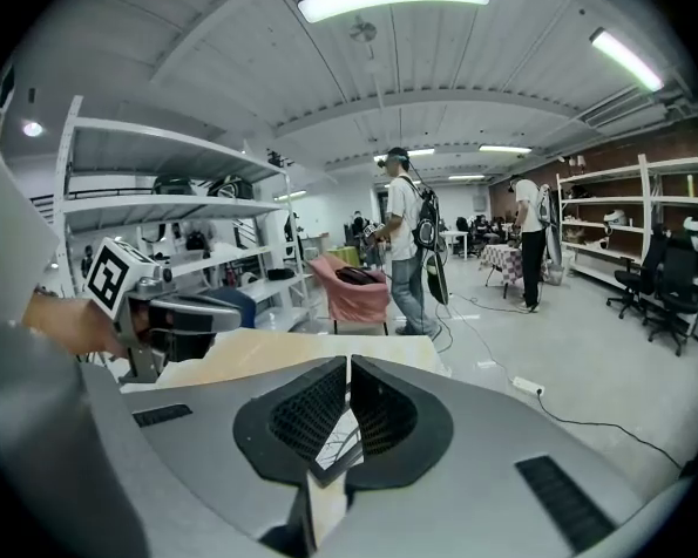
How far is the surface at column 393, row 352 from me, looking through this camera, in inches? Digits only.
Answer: 16.1
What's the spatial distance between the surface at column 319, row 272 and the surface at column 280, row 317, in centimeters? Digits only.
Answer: 100.9
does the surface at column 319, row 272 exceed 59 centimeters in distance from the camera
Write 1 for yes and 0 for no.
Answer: 1
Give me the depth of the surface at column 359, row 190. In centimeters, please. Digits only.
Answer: 466.7
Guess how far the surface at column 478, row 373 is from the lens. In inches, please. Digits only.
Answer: 42.5
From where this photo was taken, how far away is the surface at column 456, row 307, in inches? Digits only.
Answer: 80.9
